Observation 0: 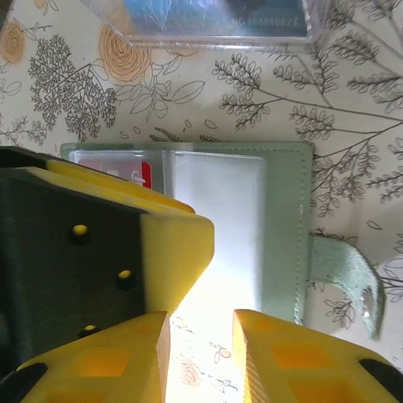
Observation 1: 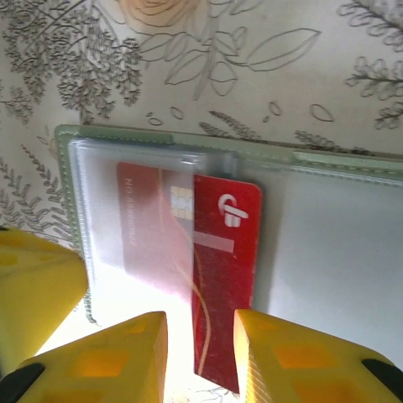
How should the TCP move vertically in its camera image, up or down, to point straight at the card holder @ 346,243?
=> Up
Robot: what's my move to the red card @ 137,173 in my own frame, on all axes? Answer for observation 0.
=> 33 mm to the left, then 10 mm up, then 98 mm forward
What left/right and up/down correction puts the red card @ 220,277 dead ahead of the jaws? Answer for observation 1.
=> 7 mm to the right, then 1 mm up
